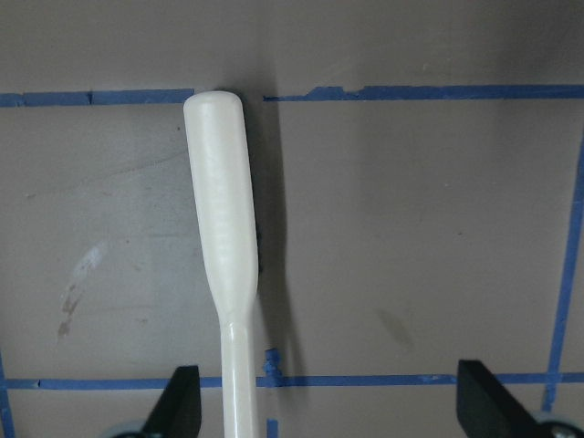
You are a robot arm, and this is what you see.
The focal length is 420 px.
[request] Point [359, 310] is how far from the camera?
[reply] Depth: 36.8 cm.
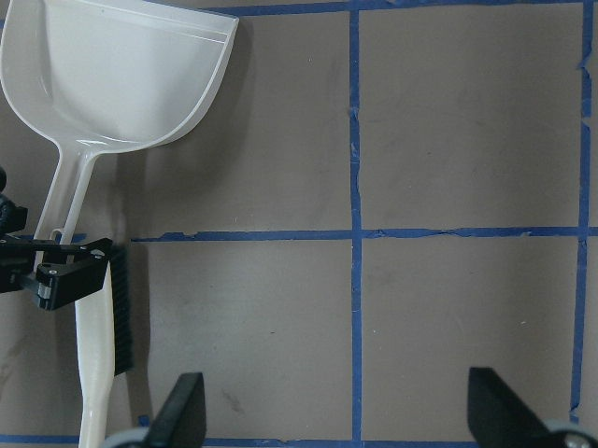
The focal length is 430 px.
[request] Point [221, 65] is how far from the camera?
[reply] Depth: 44.1 cm.
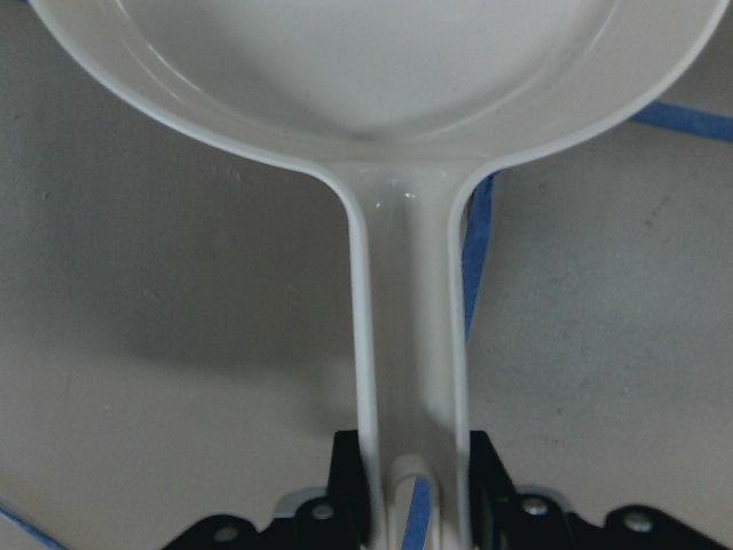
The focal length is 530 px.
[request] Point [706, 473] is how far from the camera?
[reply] Depth: 25.2 cm.
